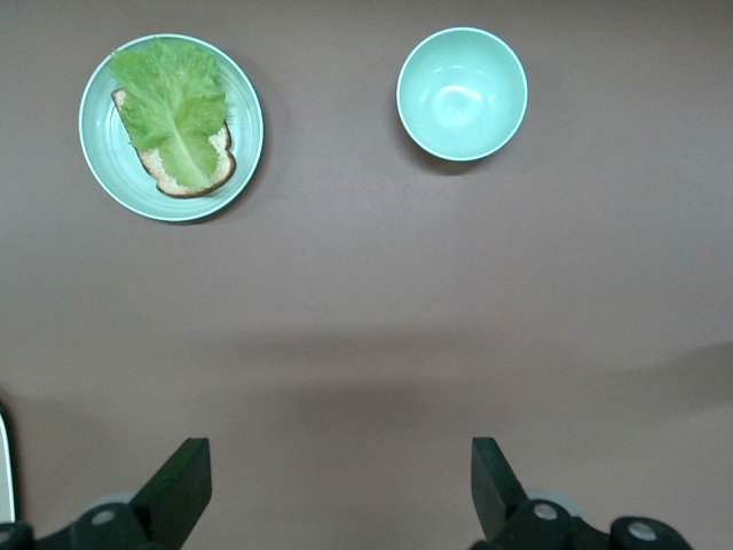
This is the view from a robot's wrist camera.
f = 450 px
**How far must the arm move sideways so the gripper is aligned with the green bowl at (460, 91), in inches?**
4.4 in to the right

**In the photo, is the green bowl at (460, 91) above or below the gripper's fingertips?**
above

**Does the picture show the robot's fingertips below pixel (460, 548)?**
no

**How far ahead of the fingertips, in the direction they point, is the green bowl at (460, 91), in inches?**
14.0 in

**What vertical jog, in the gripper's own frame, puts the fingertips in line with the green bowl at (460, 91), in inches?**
9.6 in up

